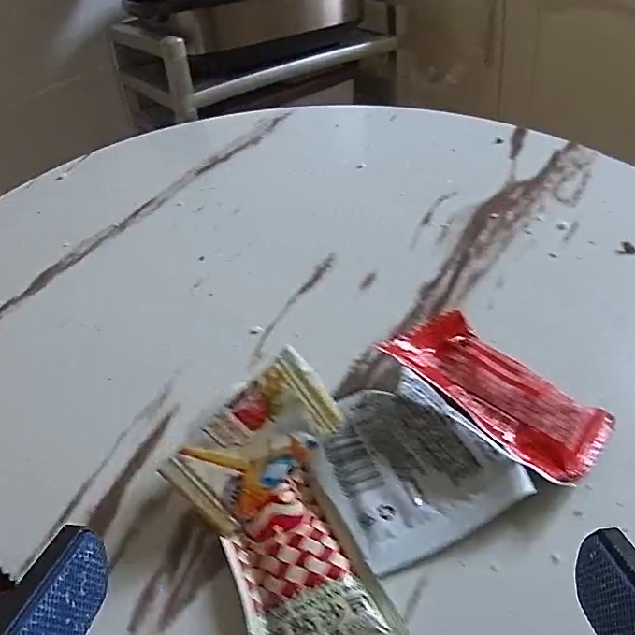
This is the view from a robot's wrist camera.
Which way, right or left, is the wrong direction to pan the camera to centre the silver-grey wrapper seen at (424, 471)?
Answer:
left
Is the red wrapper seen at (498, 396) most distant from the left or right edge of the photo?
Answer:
left
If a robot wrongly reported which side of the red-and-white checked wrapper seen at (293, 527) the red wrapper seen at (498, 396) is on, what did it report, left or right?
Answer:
left
